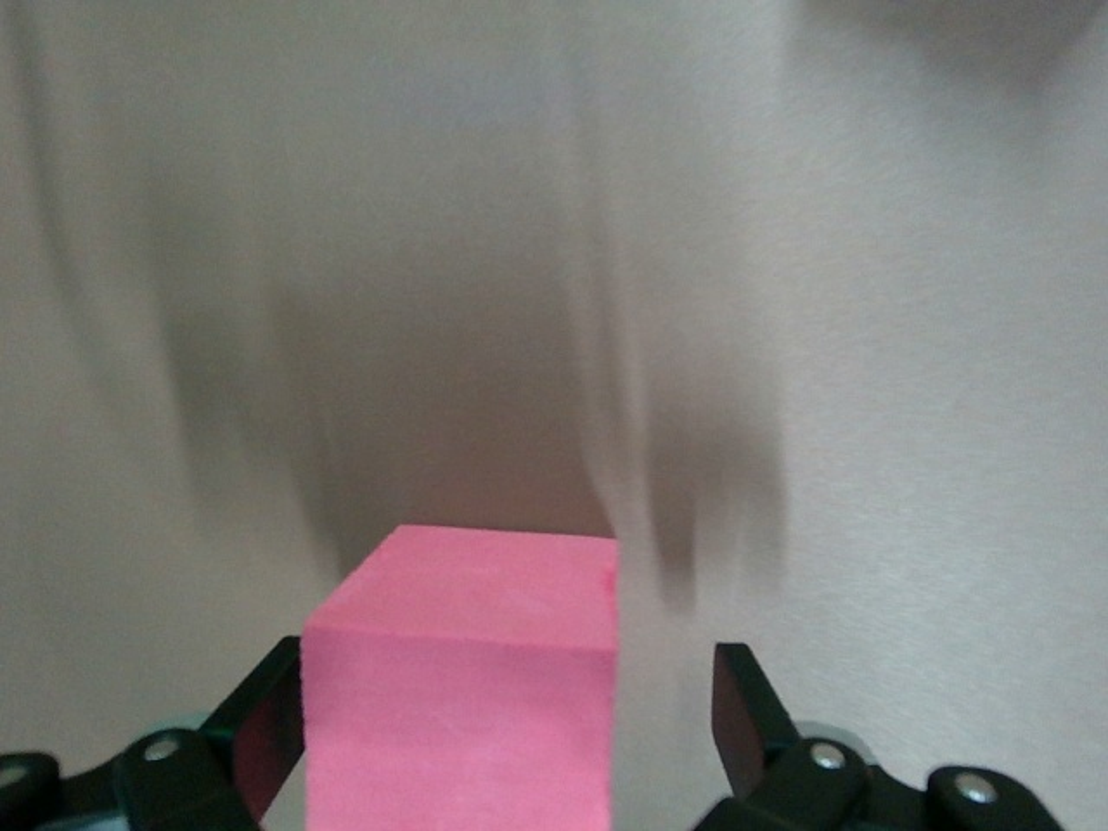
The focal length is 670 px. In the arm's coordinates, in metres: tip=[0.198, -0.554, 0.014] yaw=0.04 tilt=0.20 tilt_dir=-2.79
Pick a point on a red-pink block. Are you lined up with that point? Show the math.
Red-pink block: pixel (464, 693)
Spot straight below the gripper: (517, 676)
Gap right in the image ≈ 0.002 m
Gap up in the image ≈ 0.019 m (measured parallel to the ground, though from here the point appears below the landing spot)
Image right, in the arm's axes = (cos(yaw), sin(yaw)) = (cos(0.04), sin(0.04)) = (0.999, 0.040)
Image up, in the arm's axes = (-sin(yaw), cos(yaw)) = (-0.040, 0.999)
Move = gap right × image right + gap up × image up = 0.002 × (0.999, 0.040) + 0.019 × (-0.040, 0.999) = (0.001, 0.019) m
Target = tip + move = (0.198, -0.554) + (0.001, 0.019) = (0.199, -0.535) m
Distance to move = √(0.001² + 0.019²) = 0.019 m
Lined up (within 0.02 m)? 0.019 < 0.02, so yes
